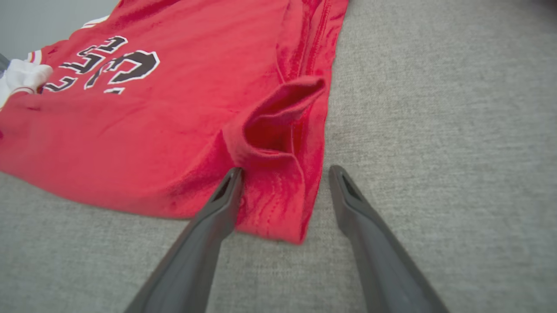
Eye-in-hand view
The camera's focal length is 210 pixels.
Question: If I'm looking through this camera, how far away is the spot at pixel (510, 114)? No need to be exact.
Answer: 4 inches

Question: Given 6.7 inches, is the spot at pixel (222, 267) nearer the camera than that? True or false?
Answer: True

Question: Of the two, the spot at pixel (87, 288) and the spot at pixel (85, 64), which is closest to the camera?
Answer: The spot at pixel (87, 288)

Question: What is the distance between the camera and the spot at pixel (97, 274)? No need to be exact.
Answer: 4 inches

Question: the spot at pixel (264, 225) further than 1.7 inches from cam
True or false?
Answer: True

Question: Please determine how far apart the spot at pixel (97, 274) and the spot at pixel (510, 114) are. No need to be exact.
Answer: 8 inches

